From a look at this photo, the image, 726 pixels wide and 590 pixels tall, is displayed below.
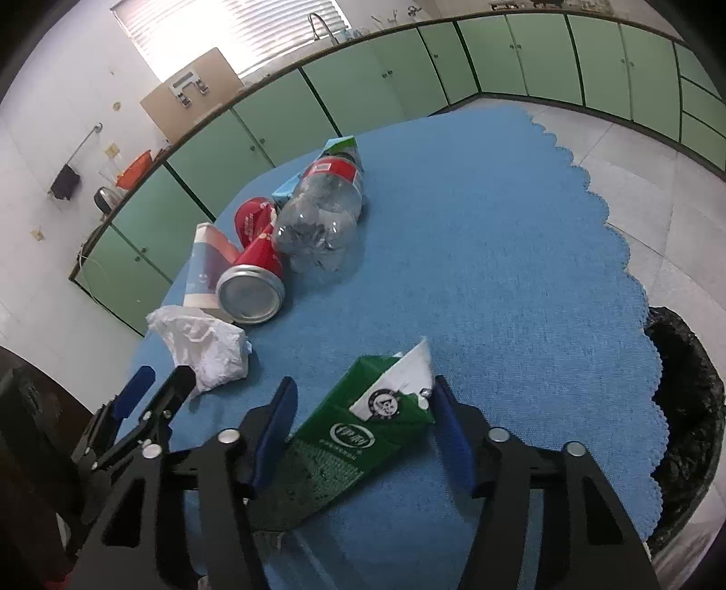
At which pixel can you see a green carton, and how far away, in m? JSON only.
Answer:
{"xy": [350, 443], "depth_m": 0.098}

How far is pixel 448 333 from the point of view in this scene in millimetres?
143

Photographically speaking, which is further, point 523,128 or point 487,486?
point 523,128

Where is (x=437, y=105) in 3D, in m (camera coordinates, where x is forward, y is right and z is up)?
(1.556, 0.529, 1.461)

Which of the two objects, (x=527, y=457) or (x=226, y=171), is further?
(x=226, y=171)

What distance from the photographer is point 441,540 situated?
3.37 inches

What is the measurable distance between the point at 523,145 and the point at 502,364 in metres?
0.224

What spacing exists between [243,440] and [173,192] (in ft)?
5.061

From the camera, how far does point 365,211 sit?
24.7cm

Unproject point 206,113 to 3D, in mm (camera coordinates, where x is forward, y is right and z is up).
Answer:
(1102, -892, 1113)

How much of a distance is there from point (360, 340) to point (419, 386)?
7.1 centimetres

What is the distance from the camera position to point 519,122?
234 millimetres

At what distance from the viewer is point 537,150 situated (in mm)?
191

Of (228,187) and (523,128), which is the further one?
(228,187)

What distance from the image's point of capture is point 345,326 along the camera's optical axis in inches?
6.95

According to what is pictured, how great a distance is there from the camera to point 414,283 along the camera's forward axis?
0.172 m

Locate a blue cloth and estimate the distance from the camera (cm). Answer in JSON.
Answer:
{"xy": [499, 250], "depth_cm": 15.6}

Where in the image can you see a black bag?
(690, 409)

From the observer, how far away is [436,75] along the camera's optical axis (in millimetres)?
1400
